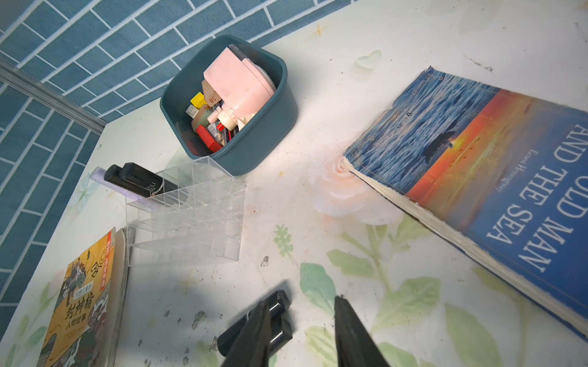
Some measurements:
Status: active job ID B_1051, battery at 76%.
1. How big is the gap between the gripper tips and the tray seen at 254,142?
20.7 cm
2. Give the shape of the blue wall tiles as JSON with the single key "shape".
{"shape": "rectangle"}
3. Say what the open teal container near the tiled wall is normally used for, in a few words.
Holding small items
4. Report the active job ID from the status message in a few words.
B_1051
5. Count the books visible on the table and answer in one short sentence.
There are two books on the table.
